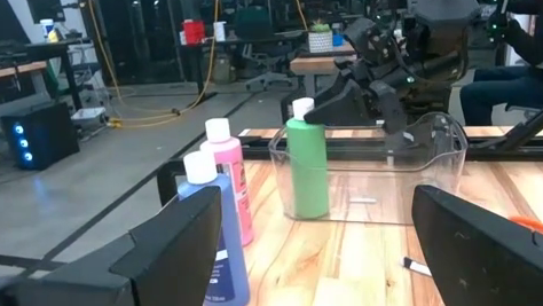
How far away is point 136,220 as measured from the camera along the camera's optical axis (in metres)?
2.219

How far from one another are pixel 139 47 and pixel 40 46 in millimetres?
1730

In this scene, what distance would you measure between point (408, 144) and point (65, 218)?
231.7cm

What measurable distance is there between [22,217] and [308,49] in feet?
6.793

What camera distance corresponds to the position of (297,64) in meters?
1.889

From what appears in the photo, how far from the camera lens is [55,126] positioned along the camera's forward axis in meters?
3.288

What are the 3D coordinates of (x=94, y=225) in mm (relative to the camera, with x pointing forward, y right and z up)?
(2222, -1025, -418)

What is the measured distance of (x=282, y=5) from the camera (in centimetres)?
444.7

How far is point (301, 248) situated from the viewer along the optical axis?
0.465 metres

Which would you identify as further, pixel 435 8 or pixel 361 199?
pixel 361 199

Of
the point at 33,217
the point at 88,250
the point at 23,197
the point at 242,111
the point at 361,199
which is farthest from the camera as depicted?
the point at 242,111

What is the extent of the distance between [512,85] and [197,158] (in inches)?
83.30

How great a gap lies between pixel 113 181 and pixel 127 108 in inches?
82.77

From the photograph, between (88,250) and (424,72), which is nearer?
(424,72)

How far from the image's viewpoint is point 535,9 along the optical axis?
1.663 meters

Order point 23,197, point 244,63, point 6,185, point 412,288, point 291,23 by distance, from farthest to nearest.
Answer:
point 244,63, point 291,23, point 6,185, point 23,197, point 412,288

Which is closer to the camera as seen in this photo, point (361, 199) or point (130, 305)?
point (130, 305)

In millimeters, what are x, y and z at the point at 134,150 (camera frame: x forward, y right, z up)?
(3374, -1215, 23)

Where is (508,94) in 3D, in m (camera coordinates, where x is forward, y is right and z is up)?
(1.919, 1.282, 0.315)

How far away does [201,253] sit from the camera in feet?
0.286

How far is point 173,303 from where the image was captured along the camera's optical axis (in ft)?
0.240

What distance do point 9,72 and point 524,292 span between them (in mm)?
3741

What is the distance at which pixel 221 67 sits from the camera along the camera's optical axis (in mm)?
4999
